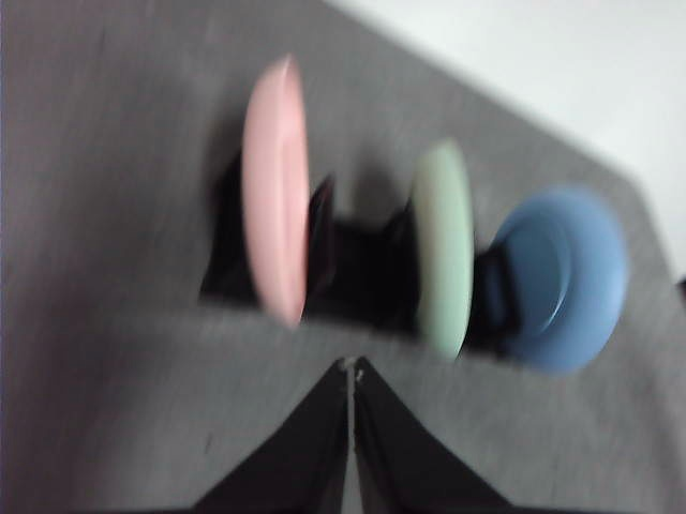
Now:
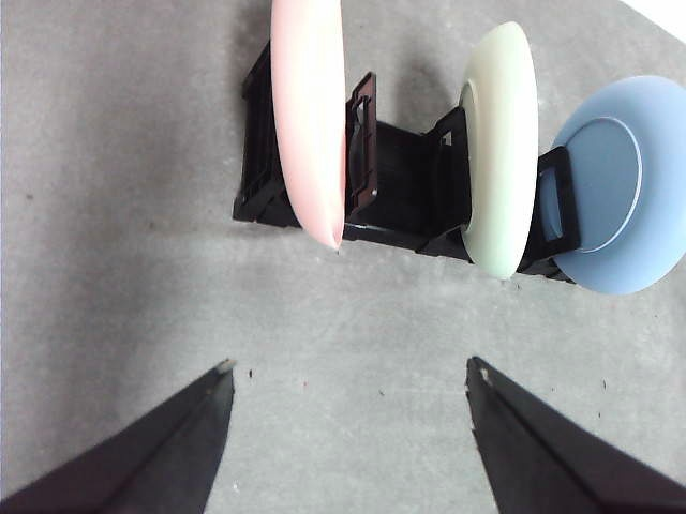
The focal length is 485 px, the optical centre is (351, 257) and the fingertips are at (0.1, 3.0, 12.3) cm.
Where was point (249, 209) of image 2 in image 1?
[214, 290]
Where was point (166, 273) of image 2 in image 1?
[132, 346]
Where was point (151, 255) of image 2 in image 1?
[120, 328]
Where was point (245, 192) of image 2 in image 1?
[212, 274]
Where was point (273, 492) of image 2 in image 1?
out of view
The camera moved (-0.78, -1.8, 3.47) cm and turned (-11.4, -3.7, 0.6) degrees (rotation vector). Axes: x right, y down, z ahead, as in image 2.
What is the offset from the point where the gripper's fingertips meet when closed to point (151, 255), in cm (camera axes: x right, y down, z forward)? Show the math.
Same point in image 1: (120, 328)
Lens distortion: small
Without the rotation = (120, 328) rotated by (11.4, 3.7, -0.6) degrees = (160, 232)
Parallax in y = 232 - 255 = -23 px
Pixels from centre = 232 - 257 = -25 px
Depth = (focal length * move down - pixels from centre * move ahead) / parallax = (485 * (-1.8) - (-25) * 3.47) / (-23) = (-873 - (-86.75)) / (-23) = -786.25 / (-23) = 34.2 cm
Right of the camera = (x - centre x) * depth / focal length = (151 - 351) * 34.2 / 485 = -14.1 cm
Down from the camera = (y - centre y) * depth / focal length = (255 - 257) * 34.2 / 485 = -0.1 cm
Offset = (right, down, depth) - fingertips = (-14.1, -0.1, 34.2) - (0.1, 3.0, 12.3) = (-14.2, -3.1, 21.9) cm
Between the fingers? no
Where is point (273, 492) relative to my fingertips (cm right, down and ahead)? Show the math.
Same point in image 1: out of view, so can't triangulate
Estimated depth ≈ 33.2 cm
Right of the camera = (x - centre x) * depth / focal length = (273 - 351) * 33.2 / 485 = -5.3 cm
Down from the camera = (y - centre y) * depth / focal length = (492 - 257) * 33.2 / 485 = 16.1 cm
Offset = (right, down, depth) - fingertips = (-5.3, 16.1, 33.2) - (0.1, 3.0, 12.3) = (-5.4, 13.1, 20.9) cm
Between the fingers? no
